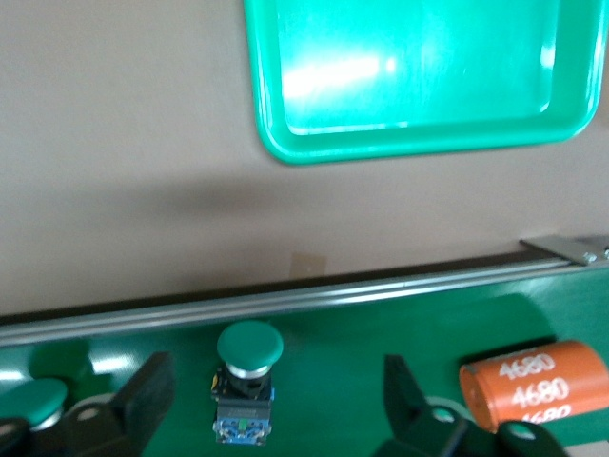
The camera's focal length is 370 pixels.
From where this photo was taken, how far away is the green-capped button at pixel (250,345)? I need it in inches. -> 8.9 in.
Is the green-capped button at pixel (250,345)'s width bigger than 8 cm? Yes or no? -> No.
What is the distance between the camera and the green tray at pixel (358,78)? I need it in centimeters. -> 27.4 cm.
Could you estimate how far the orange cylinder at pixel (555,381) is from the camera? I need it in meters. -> 0.245 m.
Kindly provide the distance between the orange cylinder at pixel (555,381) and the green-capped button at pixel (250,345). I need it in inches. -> 8.1 in.
